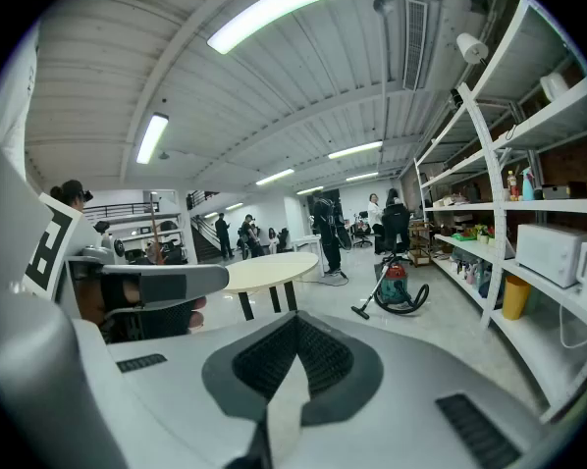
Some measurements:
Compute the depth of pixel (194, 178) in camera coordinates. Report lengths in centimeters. Close to 358.8 cm.
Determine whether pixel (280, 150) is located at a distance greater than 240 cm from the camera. yes
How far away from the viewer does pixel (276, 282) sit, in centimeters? The camera is 83.0 cm from pixel (276, 282).
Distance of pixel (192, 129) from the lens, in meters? About 1.851 m from the camera.
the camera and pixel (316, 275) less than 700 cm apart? yes
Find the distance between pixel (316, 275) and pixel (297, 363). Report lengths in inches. My estimate is 78.8 in.
